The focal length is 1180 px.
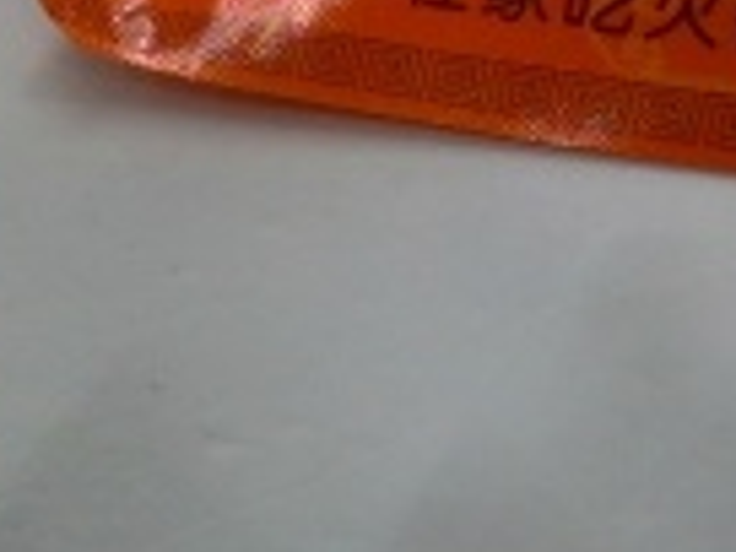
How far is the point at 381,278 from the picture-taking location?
138mm

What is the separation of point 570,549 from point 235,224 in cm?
5.3

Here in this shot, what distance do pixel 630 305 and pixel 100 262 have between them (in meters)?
0.06

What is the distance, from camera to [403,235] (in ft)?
0.46

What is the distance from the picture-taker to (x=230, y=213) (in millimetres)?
142

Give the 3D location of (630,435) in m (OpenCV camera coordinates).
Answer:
(0.027, 0.017, 0.130)

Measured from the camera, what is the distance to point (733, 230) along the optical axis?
0.14 metres

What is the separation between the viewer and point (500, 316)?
0.447ft

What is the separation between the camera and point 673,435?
0.13m

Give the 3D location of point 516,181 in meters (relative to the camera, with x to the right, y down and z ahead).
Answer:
(0.017, -0.011, 0.146)

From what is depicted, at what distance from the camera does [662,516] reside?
0.411ft

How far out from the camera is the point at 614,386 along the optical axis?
0.435 ft

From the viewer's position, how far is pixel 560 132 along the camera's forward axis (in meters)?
0.14

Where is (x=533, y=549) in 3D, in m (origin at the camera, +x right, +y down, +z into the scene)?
(0.016, 0.028, 0.123)

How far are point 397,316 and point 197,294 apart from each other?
23 millimetres

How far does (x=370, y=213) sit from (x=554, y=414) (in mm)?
32
